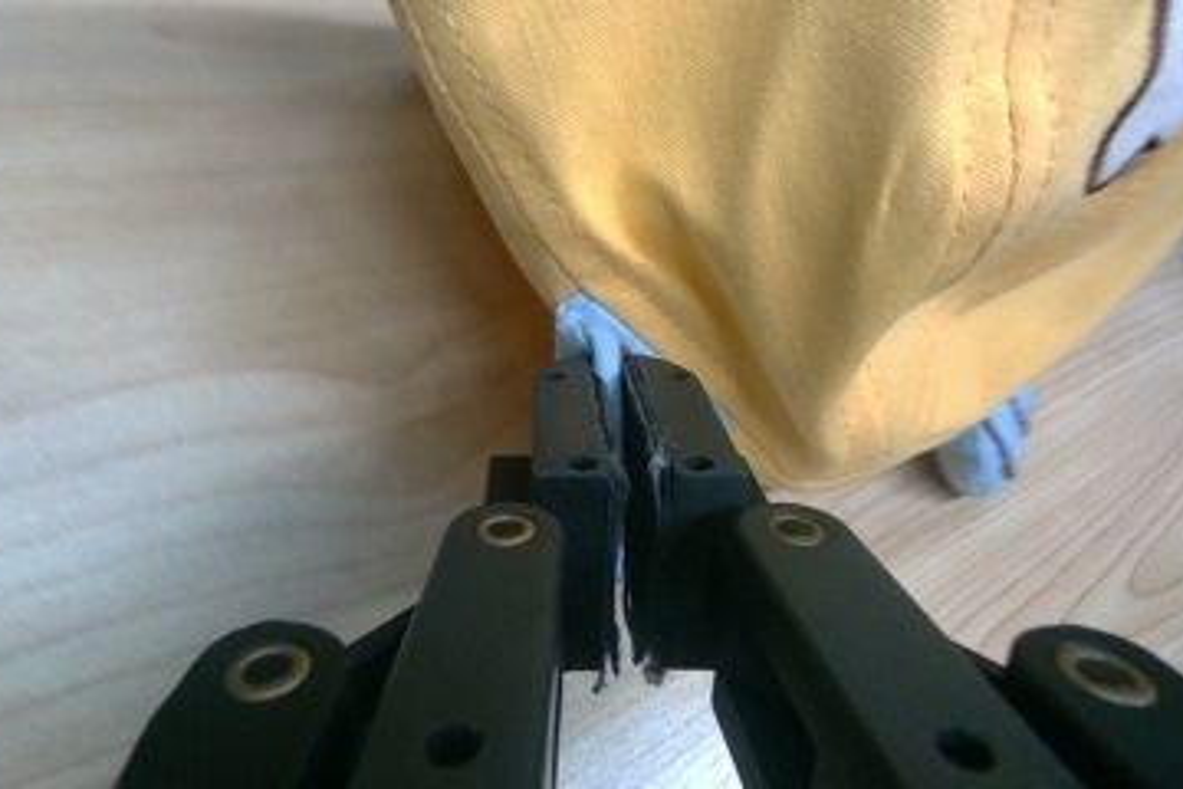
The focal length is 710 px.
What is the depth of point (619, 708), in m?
0.13
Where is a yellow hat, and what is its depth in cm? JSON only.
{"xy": [839, 189], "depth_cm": 11.4}
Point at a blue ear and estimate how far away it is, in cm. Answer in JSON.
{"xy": [980, 458], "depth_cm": 17.4}
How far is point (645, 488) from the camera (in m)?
0.09
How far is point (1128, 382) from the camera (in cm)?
24.1
